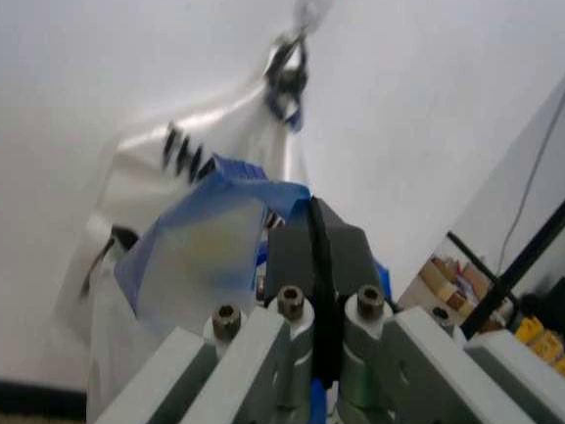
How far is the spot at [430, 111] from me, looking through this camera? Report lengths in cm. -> Estimated at 55.3 cm.
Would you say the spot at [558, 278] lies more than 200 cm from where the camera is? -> Yes.
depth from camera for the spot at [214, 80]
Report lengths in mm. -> Somewhere near 408 mm.
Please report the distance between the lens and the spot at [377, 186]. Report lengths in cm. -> It's 58.5 cm away.
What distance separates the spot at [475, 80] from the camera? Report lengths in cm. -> 55.6 cm, roughly.
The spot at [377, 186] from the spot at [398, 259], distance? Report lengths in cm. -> That's roughly 17.5 cm.
